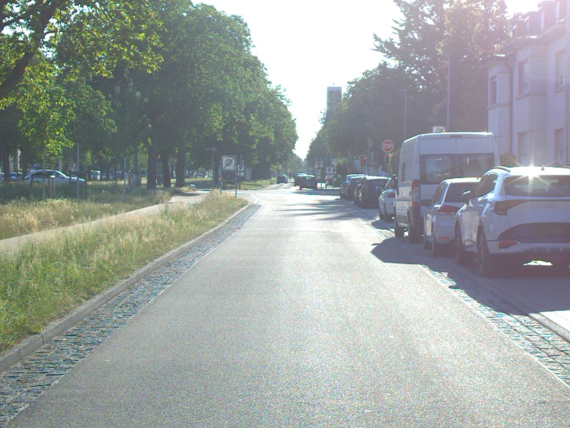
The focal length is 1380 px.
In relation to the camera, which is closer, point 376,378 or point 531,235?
point 376,378

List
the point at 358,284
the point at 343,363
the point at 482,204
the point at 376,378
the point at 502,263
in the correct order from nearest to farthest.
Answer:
the point at 376,378 → the point at 343,363 → the point at 358,284 → the point at 502,263 → the point at 482,204

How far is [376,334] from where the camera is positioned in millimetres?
13194

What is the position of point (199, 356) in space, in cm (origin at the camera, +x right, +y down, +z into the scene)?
(-71, 118, 1156)

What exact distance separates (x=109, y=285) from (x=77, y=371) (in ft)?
21.1

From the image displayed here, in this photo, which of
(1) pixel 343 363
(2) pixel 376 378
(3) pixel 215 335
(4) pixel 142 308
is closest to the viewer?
(2) pixel 376 378

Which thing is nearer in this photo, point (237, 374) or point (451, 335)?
point (237, 374)

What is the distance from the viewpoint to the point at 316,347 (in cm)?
1229

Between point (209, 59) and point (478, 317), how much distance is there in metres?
58.2

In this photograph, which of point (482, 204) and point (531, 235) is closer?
point (531, 235)

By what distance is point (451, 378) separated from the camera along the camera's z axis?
34.7 ft

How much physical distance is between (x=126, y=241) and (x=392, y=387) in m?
13.6

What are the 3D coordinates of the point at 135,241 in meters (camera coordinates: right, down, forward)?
(-2.51, 0.47, 23.33)

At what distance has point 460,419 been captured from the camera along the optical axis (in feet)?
28.8

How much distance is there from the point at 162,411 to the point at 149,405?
208 millimetres

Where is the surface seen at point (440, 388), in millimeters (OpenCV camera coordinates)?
(1121, 1251, 9962)

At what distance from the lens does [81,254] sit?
19872 millimetres

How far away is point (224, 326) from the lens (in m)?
13.7

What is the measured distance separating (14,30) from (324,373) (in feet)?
81.7

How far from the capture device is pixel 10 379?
10.7m

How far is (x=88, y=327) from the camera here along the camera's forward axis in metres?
14.2

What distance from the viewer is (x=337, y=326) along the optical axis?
45.4 feet

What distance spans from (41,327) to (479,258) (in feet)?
38.0
